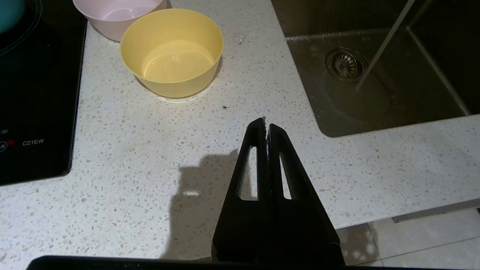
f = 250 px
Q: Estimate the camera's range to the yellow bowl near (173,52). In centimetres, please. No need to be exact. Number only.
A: 34
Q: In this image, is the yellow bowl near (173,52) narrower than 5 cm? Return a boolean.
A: False
